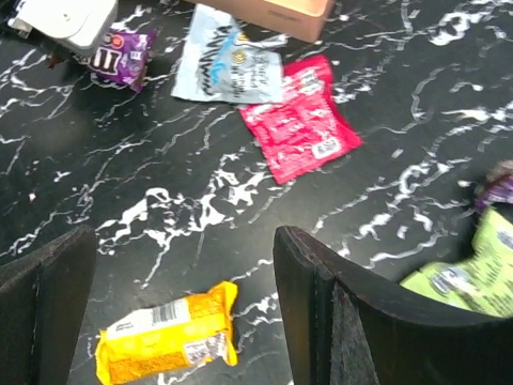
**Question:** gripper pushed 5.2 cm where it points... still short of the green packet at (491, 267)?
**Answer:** yes

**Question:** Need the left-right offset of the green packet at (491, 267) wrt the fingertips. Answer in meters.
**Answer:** For the green packet at (491, 267): 0.226 m to the right.

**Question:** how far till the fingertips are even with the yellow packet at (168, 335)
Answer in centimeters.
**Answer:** Approximately 3.8 cm.

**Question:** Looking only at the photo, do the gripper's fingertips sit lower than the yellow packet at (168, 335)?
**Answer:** No.

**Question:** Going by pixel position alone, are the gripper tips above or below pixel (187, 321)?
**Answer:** In the picture, the gripper tips are above pixel (187, 321).

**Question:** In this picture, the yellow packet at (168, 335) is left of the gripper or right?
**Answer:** Confirmed: left.

